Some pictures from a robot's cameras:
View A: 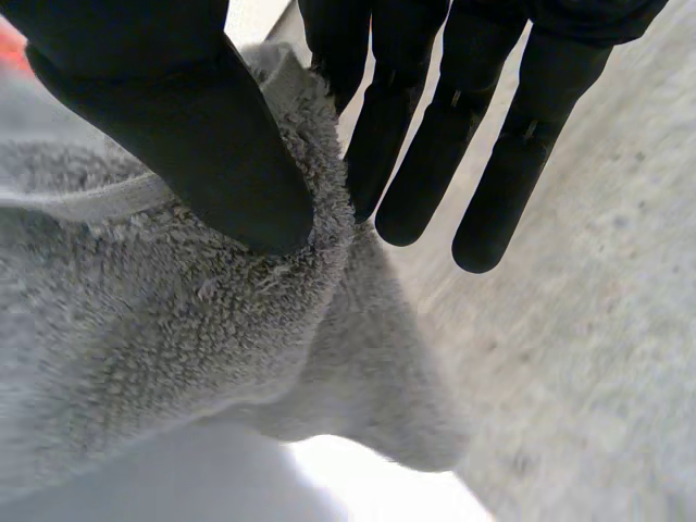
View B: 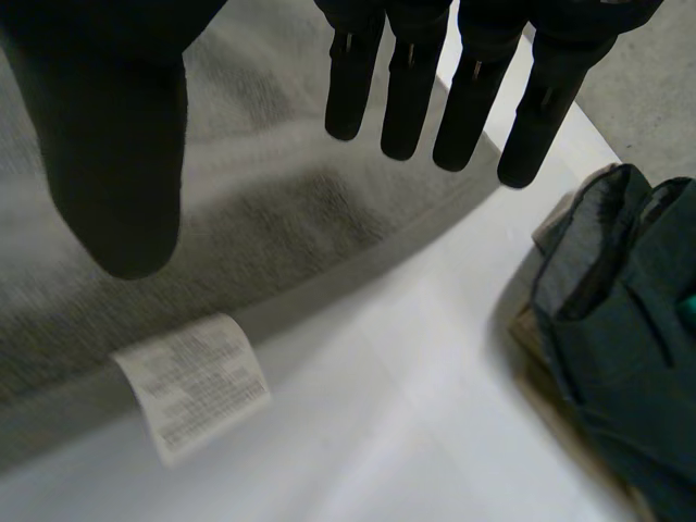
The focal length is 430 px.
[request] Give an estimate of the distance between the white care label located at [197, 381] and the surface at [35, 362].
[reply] about 5.7 cm
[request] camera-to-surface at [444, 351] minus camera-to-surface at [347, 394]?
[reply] about 4.2 cm
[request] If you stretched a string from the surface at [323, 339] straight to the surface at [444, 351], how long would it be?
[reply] about 8.0 cm
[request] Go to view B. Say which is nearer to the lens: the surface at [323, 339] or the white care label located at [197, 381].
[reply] the white care label located at [197, 381]
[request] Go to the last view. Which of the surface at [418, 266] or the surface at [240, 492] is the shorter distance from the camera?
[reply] the surface at [240, 492]
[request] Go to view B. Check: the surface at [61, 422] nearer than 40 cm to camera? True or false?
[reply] true
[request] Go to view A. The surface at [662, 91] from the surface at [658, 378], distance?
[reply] about 31.5 cm
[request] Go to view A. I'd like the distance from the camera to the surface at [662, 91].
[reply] about 47.5 cm
